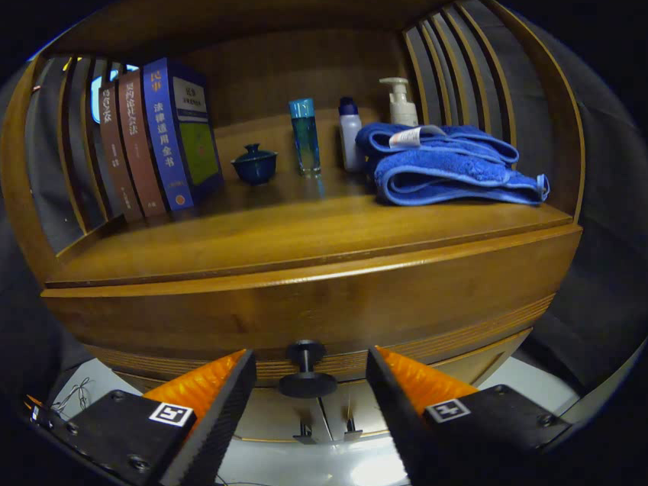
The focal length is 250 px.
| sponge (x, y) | Sponge not visible |
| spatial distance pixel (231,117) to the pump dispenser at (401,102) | 299 millimeters |
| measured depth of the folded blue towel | 177 millimeters |
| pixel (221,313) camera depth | 128 millimeters |
